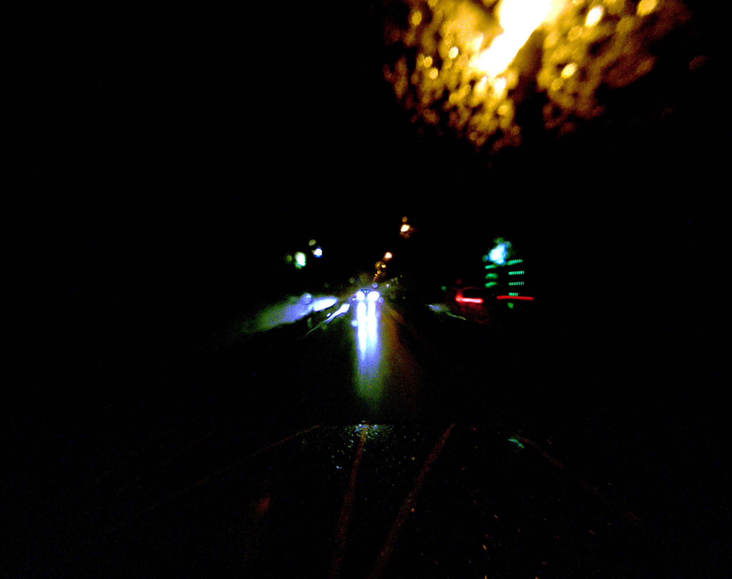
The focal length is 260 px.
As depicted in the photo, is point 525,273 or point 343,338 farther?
point 525,273

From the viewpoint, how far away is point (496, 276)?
13.7 meters

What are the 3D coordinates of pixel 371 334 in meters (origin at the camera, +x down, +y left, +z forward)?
(1.55, -0.14, 9.43)

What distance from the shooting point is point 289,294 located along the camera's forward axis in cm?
1193

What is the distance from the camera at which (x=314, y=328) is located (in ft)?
34.7

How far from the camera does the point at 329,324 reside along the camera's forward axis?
12806 mm

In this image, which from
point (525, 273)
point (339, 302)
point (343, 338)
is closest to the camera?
point (343, 338)

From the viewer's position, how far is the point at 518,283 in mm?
11748

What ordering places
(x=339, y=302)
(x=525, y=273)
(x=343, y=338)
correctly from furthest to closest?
1. (x=339, y=302)
2. (x=525, y=273)
3. (x=343, y=338)

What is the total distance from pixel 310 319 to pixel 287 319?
2.75m

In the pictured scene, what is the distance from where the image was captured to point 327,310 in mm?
19135

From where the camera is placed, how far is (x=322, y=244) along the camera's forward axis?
54.6 feet

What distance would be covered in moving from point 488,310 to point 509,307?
0.41m

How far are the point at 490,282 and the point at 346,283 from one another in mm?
28395

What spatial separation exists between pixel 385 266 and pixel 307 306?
2180 cm

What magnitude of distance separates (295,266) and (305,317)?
114 inches

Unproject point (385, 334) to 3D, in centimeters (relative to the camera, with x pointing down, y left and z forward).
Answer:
(155, -65, 934)

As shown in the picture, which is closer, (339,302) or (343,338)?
(343,338)

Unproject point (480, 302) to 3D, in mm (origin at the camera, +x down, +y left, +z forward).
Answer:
(241, -2798, 6362)

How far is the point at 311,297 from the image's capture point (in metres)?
16.3

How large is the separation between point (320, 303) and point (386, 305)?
385 inches

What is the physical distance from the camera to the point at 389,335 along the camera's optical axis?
9432 millimetres
